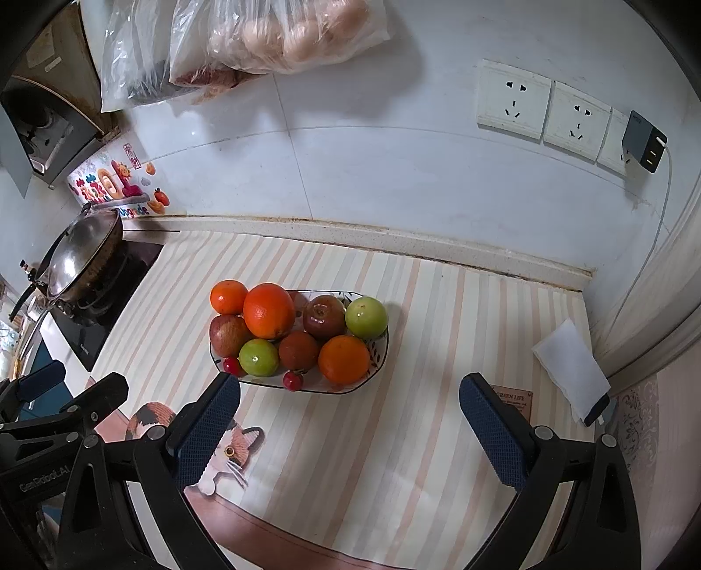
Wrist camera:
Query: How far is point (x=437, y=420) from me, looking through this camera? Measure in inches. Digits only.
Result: 12.4
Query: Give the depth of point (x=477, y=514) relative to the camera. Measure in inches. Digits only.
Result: 9.0
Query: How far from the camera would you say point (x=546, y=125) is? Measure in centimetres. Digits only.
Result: 21.0
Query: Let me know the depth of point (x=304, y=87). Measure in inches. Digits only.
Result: 10.9
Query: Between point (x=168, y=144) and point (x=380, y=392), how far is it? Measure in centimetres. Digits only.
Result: 60.8
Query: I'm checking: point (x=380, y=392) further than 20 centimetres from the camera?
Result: yes
